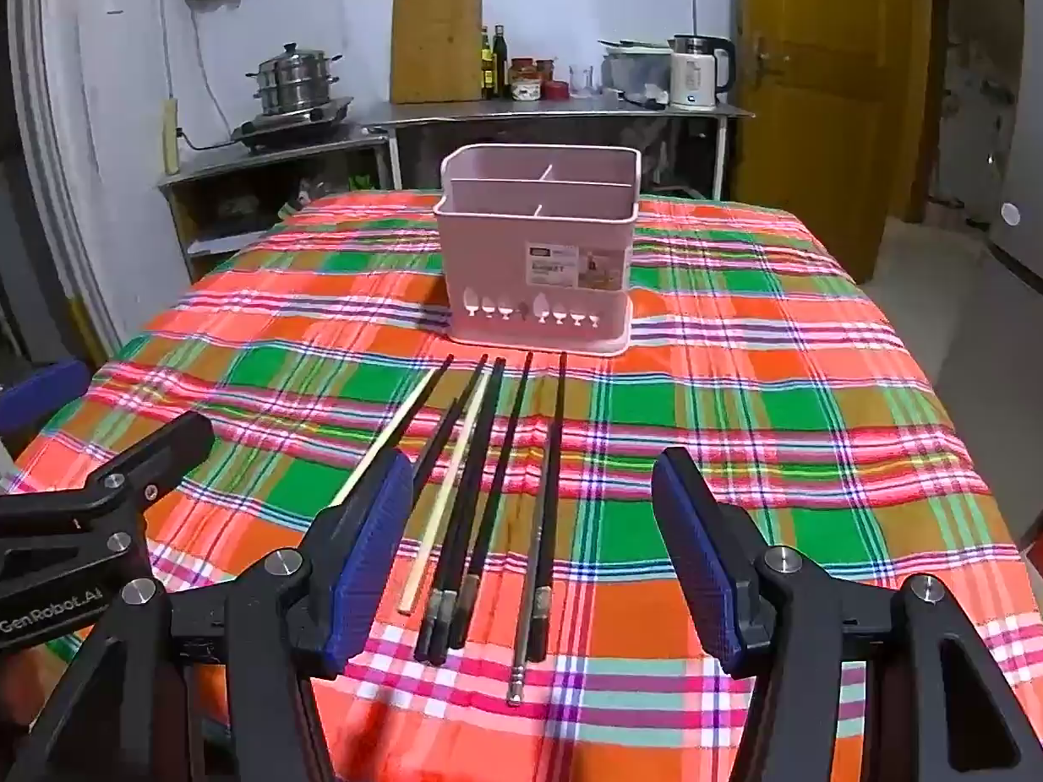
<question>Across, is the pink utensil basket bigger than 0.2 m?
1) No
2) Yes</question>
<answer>1)</answer>
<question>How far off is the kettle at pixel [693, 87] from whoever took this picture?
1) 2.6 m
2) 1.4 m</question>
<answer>2)</answer>
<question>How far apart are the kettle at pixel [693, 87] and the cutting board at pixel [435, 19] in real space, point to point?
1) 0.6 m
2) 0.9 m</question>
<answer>2)</answer>
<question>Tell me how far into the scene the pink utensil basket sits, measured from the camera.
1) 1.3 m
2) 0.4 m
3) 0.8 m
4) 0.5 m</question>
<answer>2)</answer>
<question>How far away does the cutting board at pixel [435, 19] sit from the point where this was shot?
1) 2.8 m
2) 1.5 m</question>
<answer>2)</answer>
